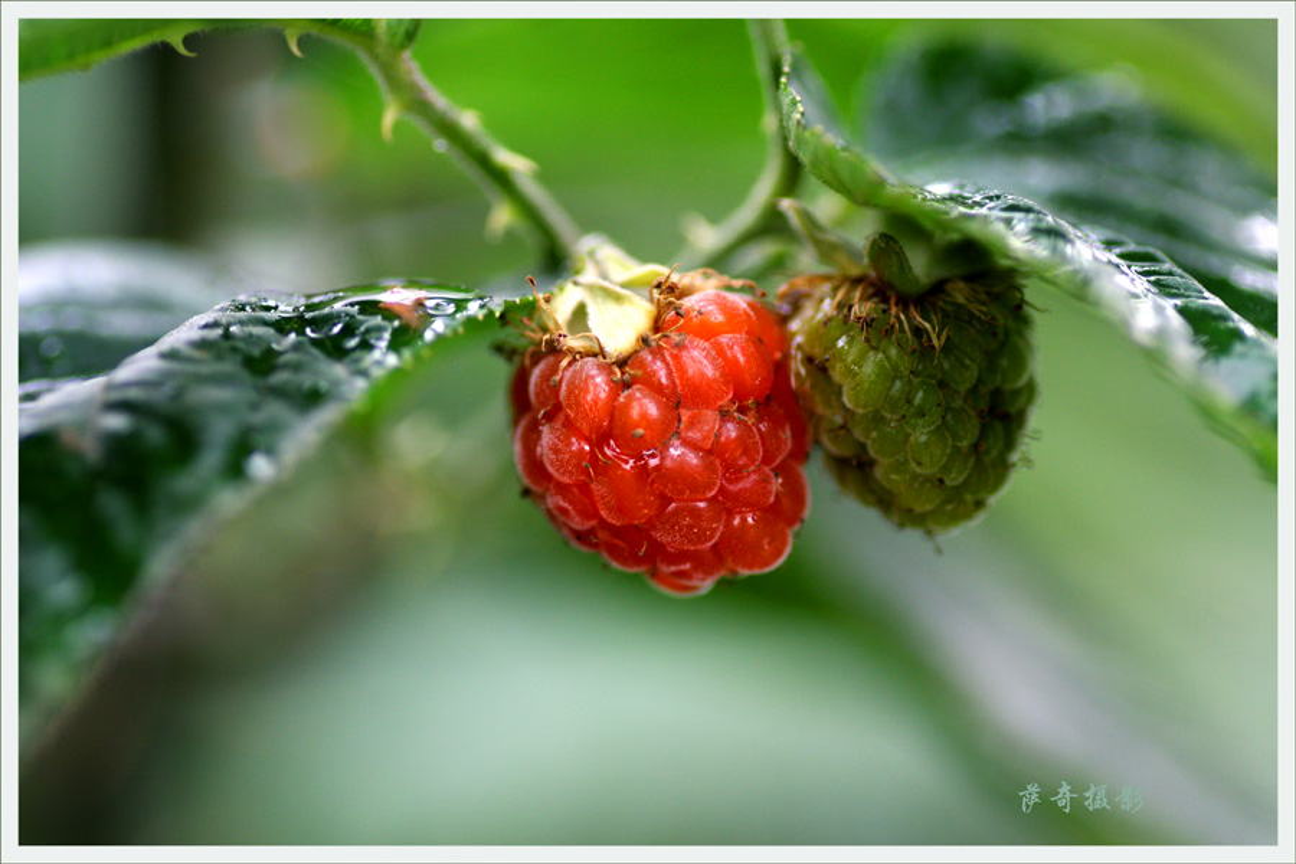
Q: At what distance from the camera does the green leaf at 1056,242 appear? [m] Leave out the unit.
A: 0.052
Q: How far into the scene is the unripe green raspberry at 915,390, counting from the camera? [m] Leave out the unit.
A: 0.062
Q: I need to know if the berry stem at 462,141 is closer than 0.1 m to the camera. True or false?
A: true
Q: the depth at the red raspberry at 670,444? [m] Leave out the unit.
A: 0.060
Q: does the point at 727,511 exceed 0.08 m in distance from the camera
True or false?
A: false
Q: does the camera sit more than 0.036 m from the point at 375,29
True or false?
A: true
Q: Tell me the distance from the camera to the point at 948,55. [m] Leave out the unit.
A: 0.102
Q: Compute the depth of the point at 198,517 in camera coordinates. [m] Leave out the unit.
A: 0.050
